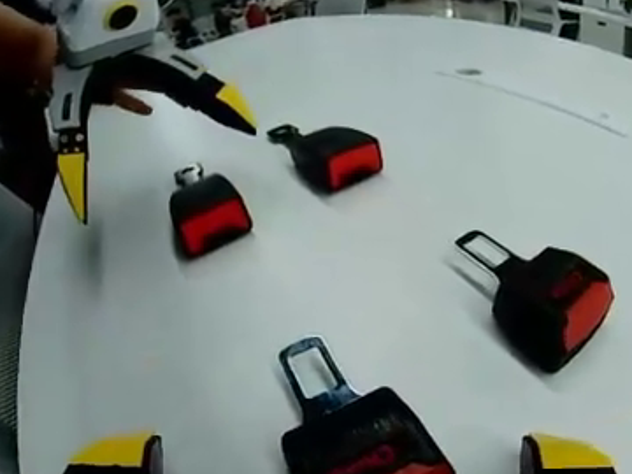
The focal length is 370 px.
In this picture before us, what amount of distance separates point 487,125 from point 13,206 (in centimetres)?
60.2

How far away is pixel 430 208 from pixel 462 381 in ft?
0.43

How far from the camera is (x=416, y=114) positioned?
0.38 meters

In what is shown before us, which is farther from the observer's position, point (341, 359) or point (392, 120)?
point (392, 120)

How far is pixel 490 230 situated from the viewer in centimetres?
21.9

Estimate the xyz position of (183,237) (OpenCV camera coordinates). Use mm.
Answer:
(-89, -1, 240)

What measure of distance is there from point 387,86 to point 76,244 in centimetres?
42.6

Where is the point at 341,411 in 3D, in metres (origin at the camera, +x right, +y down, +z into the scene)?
(0.009, 0.061, 0.121)

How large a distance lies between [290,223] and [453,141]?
17.5 cm

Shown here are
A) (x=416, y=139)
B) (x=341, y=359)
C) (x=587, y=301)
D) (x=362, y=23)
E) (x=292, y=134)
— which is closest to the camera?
(x=587, y=301)

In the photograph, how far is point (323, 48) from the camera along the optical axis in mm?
800

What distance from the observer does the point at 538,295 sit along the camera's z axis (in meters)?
0.14

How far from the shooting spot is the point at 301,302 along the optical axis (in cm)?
20.3

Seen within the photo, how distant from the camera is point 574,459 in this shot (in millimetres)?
68

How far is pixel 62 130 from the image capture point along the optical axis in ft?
0.69

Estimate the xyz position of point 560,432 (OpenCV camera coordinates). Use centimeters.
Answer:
(10.4, 7.9, 11.5)

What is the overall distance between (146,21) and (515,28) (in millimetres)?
1058

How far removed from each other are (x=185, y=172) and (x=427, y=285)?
26.3 cm

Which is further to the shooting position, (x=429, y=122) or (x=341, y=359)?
(x=429, y=122)

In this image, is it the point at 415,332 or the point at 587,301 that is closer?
the point at 587,301

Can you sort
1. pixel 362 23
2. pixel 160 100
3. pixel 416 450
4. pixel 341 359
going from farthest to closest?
pixel 362 23 → pixel 160 100 → pixel 341 359 → pixel 416 450

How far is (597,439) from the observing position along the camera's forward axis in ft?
0.35

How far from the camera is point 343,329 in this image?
0.601ft
